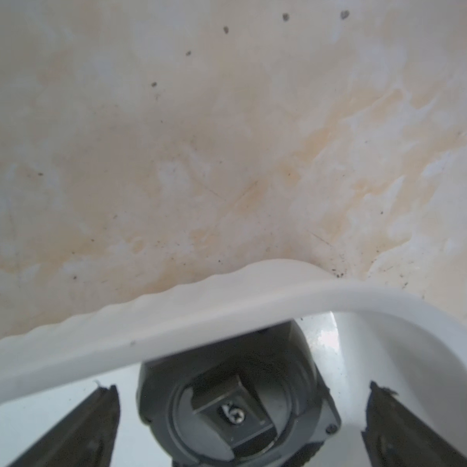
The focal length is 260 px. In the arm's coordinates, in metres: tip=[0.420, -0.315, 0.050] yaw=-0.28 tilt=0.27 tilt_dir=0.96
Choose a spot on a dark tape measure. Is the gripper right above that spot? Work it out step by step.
Dark tape measure: at (237, 412)
Spot straight below the gripper: (231, 395)
Offset right in the picture ≈ 0.000 m
Offset up in the picture ≈ 0.003 m
Picture right, in the arm's axes = (cos(yaw), sin(yaw)) = (cos(-0.28), sin(-0.28)) = (0.961, -0.276)
Picture up, in the arm's axes = (-sin(yaw), cos(yaw)) = (0.276, 0.961)
Move = offset right × picture right + offset up × picture up = 0.000 × (0.961, -0.276) + 0.003 × (0.276, 0.961) = (0.001, 0.003) m
Goal = tip + move = (0.420, -0.315) + (0.001, 0.003) = (0.421, -0.312) m
Distance to move = √(0.001² + 0.003²) = 0.003 m
Lined up (within 0.02 m)? 0.003 < 0.02, so yes
